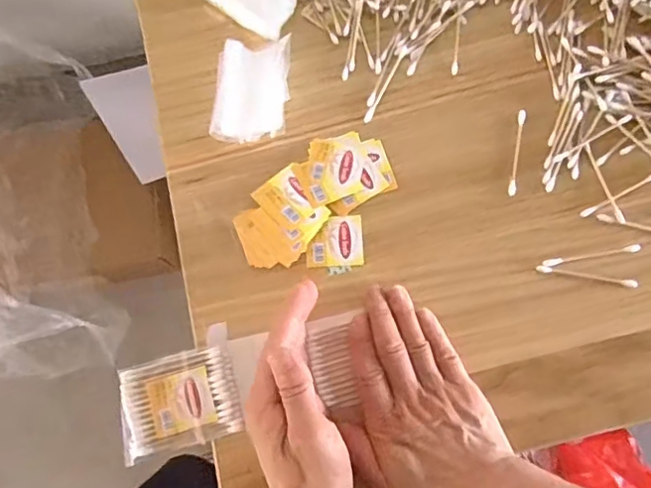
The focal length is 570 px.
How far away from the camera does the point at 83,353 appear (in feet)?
3.581

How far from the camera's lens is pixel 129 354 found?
109.8cm

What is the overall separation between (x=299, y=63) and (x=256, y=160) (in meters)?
0.096

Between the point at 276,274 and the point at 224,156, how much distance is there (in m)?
0.111

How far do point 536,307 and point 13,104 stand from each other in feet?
3.695

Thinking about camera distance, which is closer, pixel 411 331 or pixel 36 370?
pixel 411 331

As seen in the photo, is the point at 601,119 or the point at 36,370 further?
the point at 36,370

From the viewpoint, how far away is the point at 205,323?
17.18 inches

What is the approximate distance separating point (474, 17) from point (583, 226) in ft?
0.678

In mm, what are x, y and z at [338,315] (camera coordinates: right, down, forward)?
(10, 55, 430)

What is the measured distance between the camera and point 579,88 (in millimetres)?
470

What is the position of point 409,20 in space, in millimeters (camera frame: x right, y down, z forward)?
(74, -197, 497)

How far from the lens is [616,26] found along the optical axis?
1.583 ft

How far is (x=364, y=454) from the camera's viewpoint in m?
0.379

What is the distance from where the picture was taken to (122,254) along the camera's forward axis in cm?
111.4

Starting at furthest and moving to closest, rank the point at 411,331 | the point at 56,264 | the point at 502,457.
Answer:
the point at 56,264 → the point at 411,331 → the point at 502,457

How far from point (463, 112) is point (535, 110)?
6.1 centimetres

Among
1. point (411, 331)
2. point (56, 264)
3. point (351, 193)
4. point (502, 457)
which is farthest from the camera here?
point (56, 264)

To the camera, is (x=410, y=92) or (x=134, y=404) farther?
(x=410, y=92)

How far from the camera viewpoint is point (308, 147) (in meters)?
0.470

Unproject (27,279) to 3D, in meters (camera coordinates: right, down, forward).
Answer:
(-0.553, 0.065, 1.068)

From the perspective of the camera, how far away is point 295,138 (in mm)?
474

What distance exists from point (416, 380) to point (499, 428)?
6.6cm
